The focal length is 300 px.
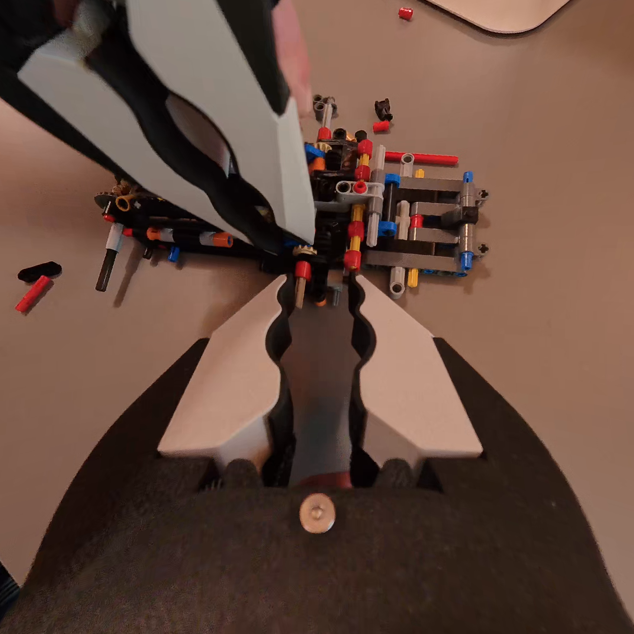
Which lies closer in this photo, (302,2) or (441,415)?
(441,415)

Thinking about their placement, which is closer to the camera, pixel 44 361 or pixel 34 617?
pixel 34 617

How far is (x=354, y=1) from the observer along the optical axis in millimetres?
232

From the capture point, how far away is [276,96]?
81mm

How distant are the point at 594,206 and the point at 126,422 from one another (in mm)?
236

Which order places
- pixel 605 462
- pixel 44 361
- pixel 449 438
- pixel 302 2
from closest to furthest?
1. pixel 449 438
2. pixel 605 462
3. pixel 44 361
4. pixel 302 2

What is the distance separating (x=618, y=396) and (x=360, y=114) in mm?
215

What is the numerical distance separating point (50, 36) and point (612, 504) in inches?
9.98

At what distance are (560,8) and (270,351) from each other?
32.1 cm

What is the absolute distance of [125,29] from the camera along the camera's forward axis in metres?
0.09

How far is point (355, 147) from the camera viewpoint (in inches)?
6.17

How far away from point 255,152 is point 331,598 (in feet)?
0.36

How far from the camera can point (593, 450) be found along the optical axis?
0.13 m

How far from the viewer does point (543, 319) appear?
0.15 meters

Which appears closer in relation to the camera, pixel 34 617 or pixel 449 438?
pixel 34 617

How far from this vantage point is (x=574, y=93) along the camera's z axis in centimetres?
18.6

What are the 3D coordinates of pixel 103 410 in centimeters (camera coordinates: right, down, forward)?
(-11.0, 4.8, 15.8)

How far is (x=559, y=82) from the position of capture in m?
0.19

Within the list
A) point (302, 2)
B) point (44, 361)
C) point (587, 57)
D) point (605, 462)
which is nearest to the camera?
point (605, 462)

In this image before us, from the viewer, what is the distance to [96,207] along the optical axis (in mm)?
196

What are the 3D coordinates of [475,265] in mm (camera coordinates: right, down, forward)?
(86, -29, 161)

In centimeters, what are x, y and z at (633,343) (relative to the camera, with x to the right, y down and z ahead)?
(15.2, 1.2, 14.3)

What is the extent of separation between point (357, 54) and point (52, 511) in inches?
13.10
